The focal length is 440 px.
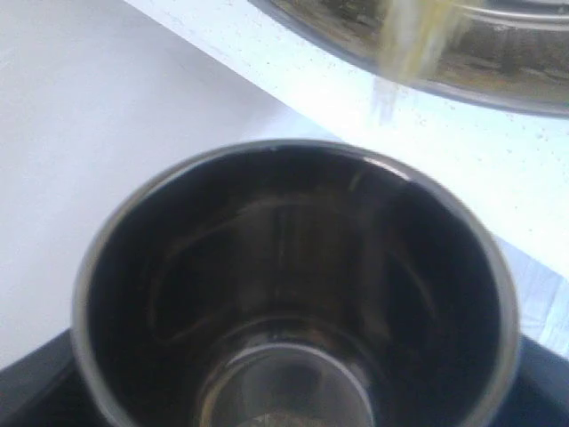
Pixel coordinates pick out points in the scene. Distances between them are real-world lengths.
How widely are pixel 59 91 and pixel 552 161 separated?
0.445 meters

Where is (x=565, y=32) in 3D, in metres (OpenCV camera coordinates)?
(0.122, -0.069, 0.190)

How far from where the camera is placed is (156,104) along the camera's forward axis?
48.0 cm

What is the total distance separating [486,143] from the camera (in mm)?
323

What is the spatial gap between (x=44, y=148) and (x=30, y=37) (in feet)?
0.359

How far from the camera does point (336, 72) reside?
34.5cm

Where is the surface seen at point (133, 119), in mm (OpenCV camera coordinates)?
(-161, -80, 474)

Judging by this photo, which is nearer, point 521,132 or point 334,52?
point 521,132

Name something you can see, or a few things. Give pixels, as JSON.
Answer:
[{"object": "small steel cup", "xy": [293, 268]}]

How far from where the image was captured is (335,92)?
14.88 inches

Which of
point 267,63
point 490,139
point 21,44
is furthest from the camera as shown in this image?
point 21,44

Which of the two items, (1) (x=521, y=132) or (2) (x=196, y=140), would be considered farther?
(2) (x=196, y=140)

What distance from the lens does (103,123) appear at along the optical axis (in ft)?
1.525

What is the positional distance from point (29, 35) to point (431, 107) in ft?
1.283

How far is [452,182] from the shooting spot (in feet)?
1.442

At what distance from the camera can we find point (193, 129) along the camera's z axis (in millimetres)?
495

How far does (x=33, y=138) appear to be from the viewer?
44.5 cm

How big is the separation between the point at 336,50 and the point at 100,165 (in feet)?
0.940
